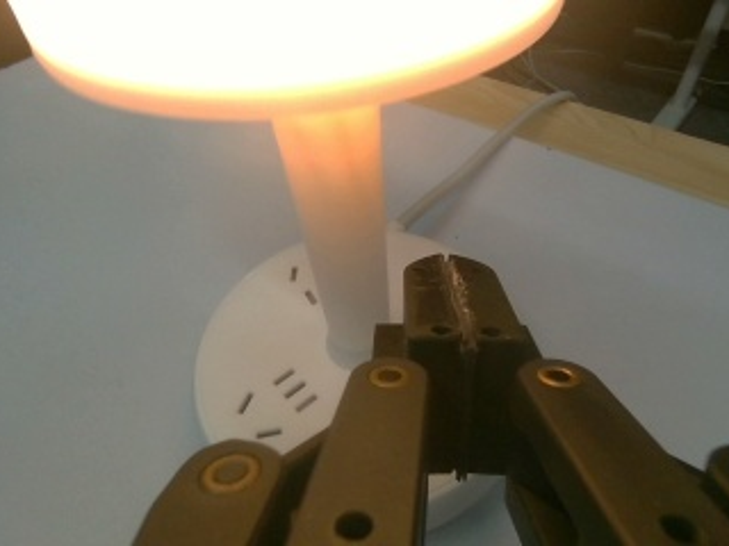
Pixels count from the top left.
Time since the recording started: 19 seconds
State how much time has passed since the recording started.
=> 19 seconds
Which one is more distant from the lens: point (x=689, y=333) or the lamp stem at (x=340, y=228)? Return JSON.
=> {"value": "point (x=689, y=333)"}
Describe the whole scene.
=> A lit white lamp with a round base containing socket slots stands on a pale bluish-white surface with a wooden edge behind it. A dark gripper with closed jaws reaches in from the bottom of the view, in front of the lamp. A pale cord runs from the back of the lamp's base toward the wooden edge.
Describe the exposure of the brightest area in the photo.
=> Overexposed, with a warm glow
